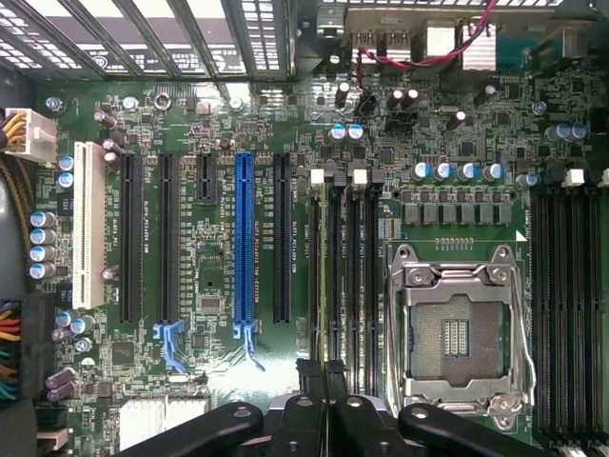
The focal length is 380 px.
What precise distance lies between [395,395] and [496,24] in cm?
20.3

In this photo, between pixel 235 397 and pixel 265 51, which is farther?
pixel 235 397

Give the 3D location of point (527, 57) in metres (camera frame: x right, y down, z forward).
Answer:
(0.128, -0.101, 0.212)

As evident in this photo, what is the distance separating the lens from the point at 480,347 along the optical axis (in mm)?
209

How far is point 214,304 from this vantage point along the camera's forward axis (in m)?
0.209

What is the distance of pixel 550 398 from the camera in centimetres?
21.1

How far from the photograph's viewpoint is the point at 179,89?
211 mm

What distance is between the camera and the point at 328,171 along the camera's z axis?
20.3 centimetres

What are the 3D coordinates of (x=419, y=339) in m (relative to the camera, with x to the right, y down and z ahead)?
(0.064, 0.059, 0.209)

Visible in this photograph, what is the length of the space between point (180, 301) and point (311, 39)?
0.159m

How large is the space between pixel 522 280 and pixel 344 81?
15.3 centimetres

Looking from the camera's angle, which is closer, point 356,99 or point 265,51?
point 265,51

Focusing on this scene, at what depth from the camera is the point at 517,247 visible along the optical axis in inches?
8.41

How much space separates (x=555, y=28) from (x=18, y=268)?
1.024ft

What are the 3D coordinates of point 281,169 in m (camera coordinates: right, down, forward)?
(-0.013, -0.035, 0.209)

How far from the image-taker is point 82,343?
0.206 meters

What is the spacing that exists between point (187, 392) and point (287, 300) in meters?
0.076

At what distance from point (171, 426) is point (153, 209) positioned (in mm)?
118

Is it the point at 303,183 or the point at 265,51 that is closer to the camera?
the point at 265,51

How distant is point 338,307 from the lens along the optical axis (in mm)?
209

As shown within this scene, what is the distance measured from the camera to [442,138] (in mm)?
214
